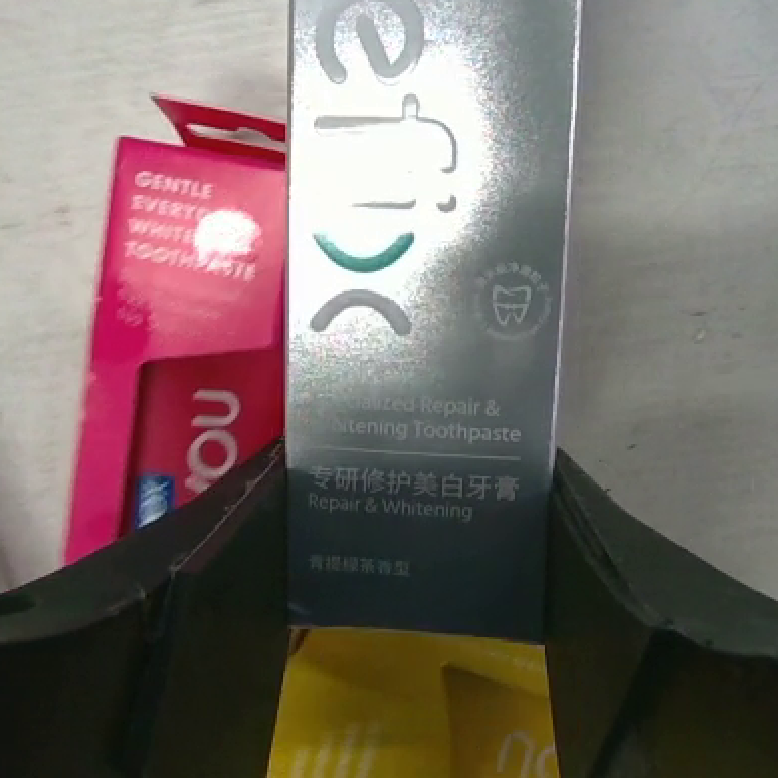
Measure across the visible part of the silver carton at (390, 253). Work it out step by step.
Actual size ≈ 4.3 cm
Edges: (290, 249), (563, 260)
Size in the image = sqrt((563 - 290)^2 + (260 - 249)^2) = 273 px
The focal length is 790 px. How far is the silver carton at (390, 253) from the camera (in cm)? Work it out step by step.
Distance = focal length * actual size / size in the image = 790 * 4.3 / 273 = 12.4 cm
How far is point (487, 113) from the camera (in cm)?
11.9
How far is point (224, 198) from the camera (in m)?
0.145
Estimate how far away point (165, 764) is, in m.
0.077
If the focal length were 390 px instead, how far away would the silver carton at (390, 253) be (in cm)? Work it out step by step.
Distance = focal length * actual size / size in the image = 390 * 4.3 / 273 = 6.1 cm
